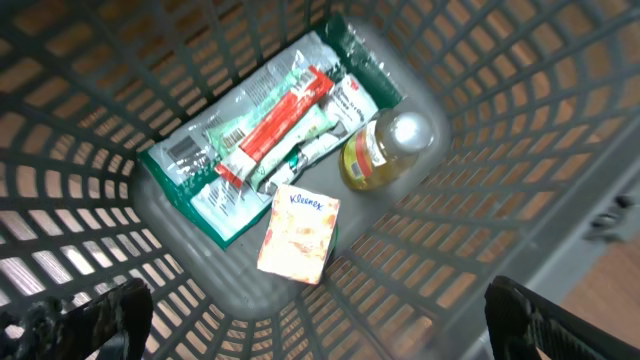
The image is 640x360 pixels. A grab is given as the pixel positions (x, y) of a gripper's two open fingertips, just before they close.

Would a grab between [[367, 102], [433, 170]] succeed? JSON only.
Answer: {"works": true}

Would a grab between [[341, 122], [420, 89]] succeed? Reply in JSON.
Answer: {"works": false, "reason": "slips"}

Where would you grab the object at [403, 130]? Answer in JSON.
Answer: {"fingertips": [[365, 101], [423, 180]]}

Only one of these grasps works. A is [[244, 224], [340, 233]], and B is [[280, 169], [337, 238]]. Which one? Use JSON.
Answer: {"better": "B", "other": "blocked"}

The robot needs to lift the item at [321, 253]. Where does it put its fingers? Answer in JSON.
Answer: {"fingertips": [[273, 274], [313, 185]]}

